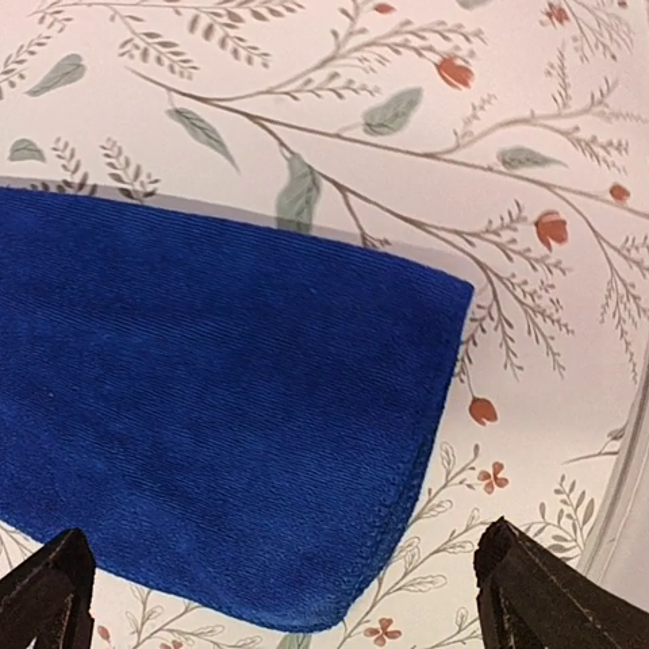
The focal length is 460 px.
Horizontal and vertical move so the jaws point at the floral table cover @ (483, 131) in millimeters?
right 78; up 87
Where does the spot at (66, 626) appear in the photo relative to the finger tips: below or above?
below
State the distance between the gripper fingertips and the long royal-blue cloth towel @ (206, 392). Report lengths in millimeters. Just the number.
74
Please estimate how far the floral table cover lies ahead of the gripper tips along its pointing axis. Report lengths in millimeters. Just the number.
111
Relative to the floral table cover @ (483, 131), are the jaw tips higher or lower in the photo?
lower
